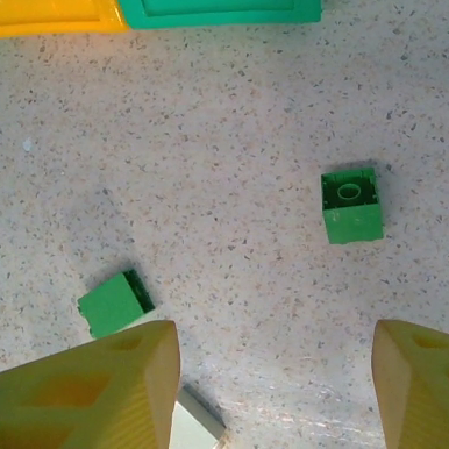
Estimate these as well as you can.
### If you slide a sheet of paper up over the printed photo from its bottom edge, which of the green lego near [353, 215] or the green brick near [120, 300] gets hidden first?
The green brick.

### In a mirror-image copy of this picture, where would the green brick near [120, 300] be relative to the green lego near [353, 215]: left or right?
Right.

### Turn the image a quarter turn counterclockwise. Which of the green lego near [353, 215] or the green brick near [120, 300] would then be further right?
The green brick.

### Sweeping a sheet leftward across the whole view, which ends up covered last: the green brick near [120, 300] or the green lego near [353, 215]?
The green brick.

